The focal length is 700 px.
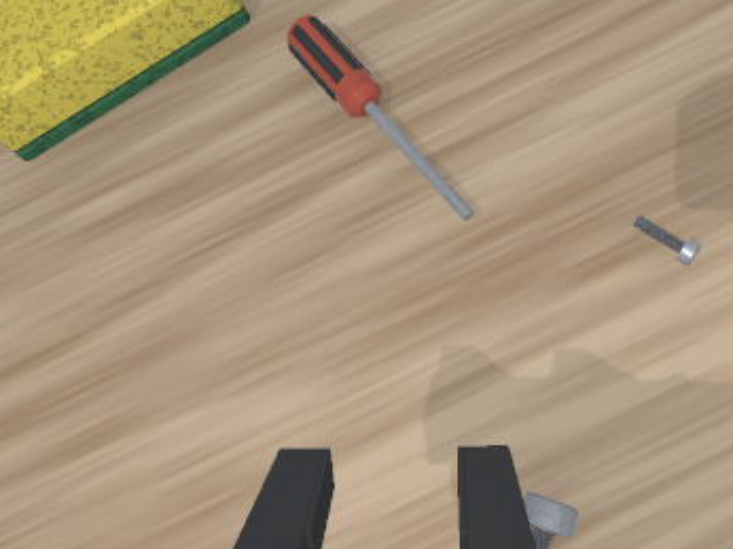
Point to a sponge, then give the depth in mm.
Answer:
[77, 9], 255 mm

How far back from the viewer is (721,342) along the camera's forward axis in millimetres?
191

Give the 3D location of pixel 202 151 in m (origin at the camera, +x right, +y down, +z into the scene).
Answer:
(-0.055, -0.041, 0.260)

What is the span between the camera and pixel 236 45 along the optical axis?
0.896ft

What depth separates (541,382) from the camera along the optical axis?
0.657 ft

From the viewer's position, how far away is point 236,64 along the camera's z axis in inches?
10.62

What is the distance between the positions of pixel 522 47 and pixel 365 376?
0.410ft

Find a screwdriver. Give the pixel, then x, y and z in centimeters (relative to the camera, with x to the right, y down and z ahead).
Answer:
(356,94), at (-0.2, -5.7, 23.6)

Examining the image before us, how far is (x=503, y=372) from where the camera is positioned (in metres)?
0.204

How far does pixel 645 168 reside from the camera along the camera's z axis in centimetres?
21.7

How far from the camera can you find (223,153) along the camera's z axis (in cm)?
25.7

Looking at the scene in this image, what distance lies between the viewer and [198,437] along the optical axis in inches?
8.69

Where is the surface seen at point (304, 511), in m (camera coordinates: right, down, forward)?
(-0.010, 0.040, 0.116)

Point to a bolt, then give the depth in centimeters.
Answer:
(670, 240), 20.1 centimeters
